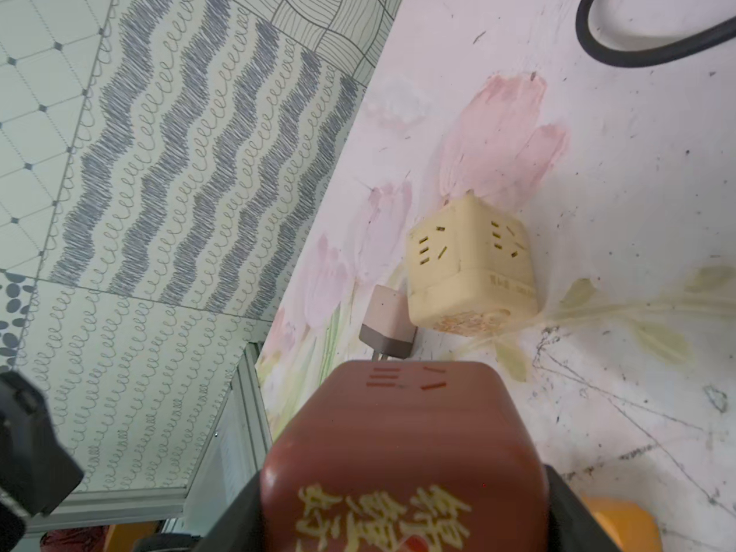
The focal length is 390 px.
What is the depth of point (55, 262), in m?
0.45
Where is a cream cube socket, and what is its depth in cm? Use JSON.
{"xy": [471, 281], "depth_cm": 19.6}
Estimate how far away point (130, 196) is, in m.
0.45
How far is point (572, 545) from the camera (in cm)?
6.2
